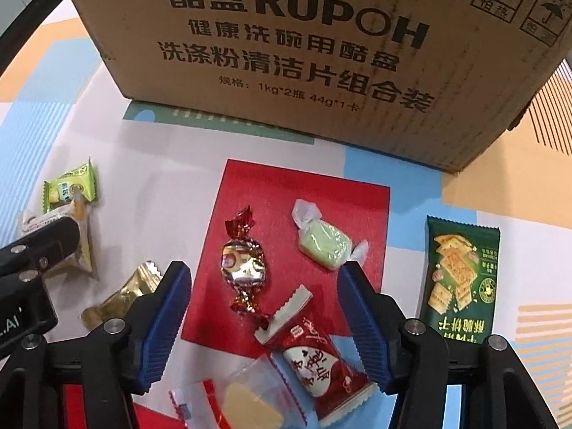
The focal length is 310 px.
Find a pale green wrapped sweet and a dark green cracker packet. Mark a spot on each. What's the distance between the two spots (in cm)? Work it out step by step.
Pale green wrapped sweet: at (326, 247), depth ≈ 14.4 cm
Dark green cracker packet: at (457, 279), depth ≈ 13.0 cm
Difference across the image ≈ 7.3 cm
Depth difference = 14.4 − 13.0 = 1.4 cm
Total distance = √(difference across the image² + depth difference²) = √(7.3² + 1.4²) = 7.4 cm
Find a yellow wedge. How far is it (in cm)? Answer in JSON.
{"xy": [245, 412], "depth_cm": 11.3}
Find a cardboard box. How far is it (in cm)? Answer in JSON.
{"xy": [309, 18], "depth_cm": 9.9}
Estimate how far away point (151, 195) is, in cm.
17.1
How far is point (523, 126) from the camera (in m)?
0.177
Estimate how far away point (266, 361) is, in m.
0.128
